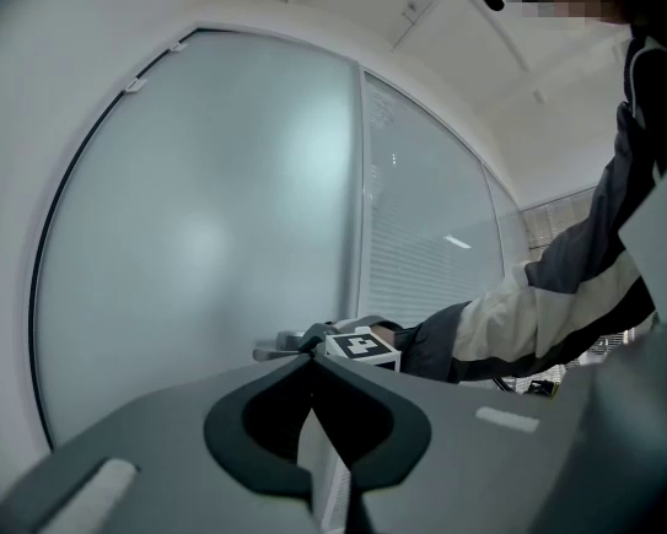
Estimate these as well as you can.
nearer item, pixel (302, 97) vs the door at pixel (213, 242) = door at pixel (213, 242)
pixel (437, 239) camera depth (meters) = 0.728
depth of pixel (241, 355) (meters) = 0.374
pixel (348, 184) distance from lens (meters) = 0.563
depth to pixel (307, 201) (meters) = 0.501
